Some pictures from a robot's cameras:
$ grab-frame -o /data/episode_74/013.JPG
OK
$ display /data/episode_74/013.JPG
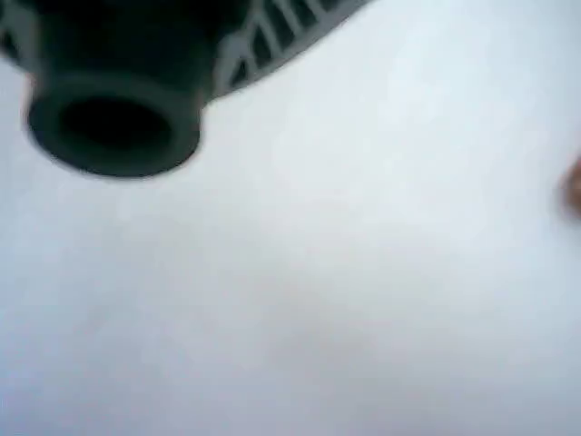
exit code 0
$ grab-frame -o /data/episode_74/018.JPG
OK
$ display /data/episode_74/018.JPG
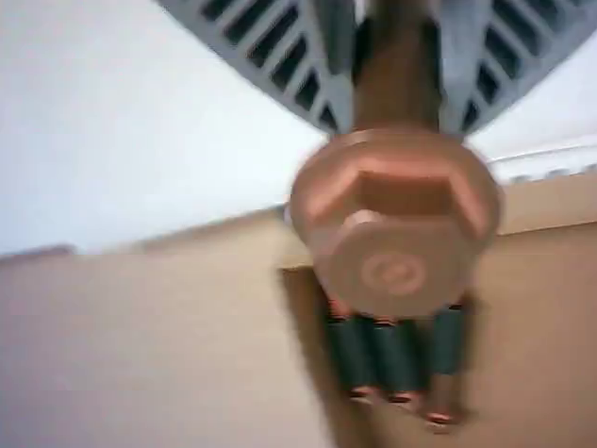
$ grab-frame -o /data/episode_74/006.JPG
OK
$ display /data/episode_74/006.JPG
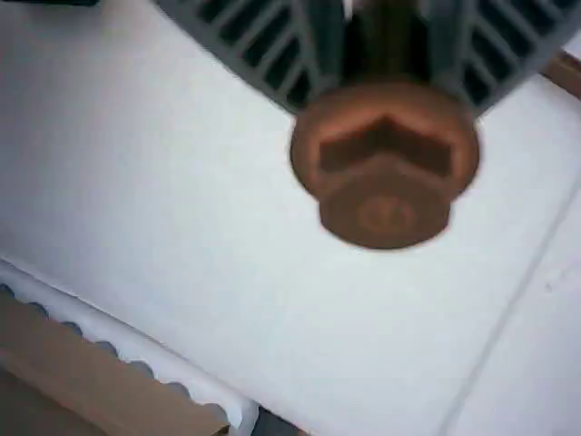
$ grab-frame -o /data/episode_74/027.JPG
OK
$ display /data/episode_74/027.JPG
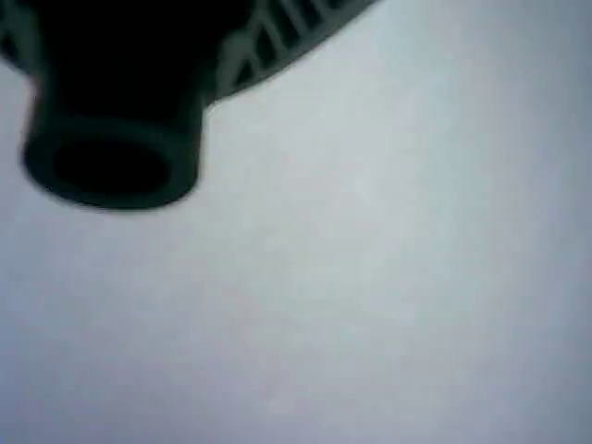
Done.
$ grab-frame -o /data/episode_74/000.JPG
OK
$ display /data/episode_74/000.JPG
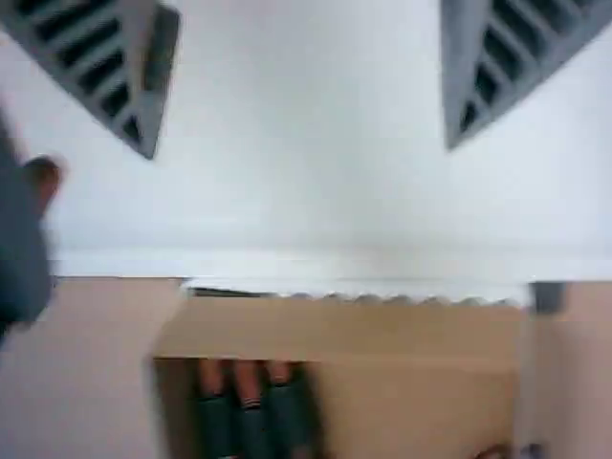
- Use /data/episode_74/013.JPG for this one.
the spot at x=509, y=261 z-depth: 19.2 cm
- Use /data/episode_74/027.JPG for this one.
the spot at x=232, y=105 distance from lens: 26.7 cm
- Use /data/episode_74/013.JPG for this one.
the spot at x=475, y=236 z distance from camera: 18.9 cm
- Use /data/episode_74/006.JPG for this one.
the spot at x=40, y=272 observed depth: 24.6 cm
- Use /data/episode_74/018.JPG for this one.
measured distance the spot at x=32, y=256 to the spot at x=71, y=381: 9.5 cm
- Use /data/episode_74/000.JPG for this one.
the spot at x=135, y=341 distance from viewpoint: 29.4 cm
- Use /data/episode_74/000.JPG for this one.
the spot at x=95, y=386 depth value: 28.2 cm
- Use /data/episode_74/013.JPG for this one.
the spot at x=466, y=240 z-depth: 19.0 cm
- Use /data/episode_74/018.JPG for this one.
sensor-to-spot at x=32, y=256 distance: 31.2 cm
